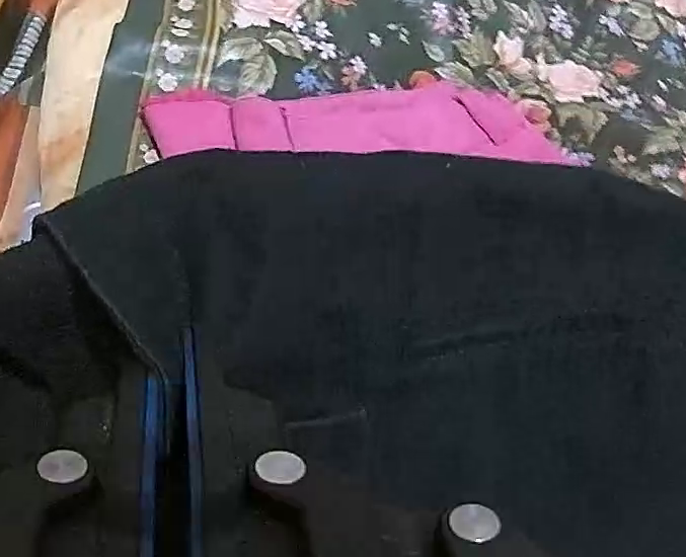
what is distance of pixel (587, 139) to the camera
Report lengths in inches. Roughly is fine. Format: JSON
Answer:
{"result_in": 16}
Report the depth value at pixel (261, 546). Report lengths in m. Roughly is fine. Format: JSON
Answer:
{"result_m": 0.07}
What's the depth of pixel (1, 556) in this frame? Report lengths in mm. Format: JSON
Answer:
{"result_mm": 56}
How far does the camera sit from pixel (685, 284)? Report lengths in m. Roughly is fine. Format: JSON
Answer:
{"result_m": 0.16}
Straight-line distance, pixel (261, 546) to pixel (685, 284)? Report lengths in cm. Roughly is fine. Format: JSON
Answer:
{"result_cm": 14}
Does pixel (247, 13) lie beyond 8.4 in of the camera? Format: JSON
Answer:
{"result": true}
